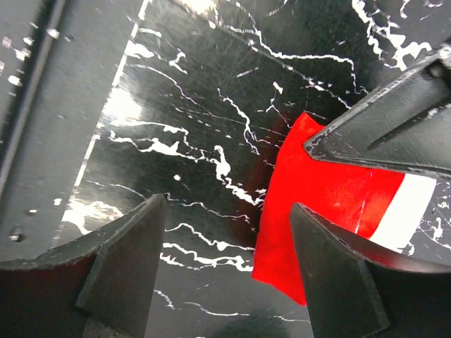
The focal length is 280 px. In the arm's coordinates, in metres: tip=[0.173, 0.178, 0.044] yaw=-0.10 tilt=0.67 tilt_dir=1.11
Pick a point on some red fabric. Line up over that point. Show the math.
Red fabric: at (347, 193)
Where the gripper would land: (210, 188)
Offset right in the image ≈ 0.075 m
Offset up in the image ≈ 0.002 m
Image right, in the arm's axes = (cos(yaw), sin(yaw)) = (cos(-0.10), sin(-0.10)) = (0.995, -0.100)
Image up, in the arm's axes = (-sin(yaw), cos(yaw)) = (0.100, 0.995)
Move = offset right × image right + offset up × image up = 0.075 × (0.995, -0.100) + 0.002 × (0.100, 0.995) = (0.075, -0.006) m
New position = tip + move = (0.173, 0.178) + (0.075, -0.006) = (0.248, 0.172) m
Distance to move = √(0.075² + (-0.006)²) = 0.075 m
Lined up already (within 0.02 m)? 0.075 ≥ 0.02, so no
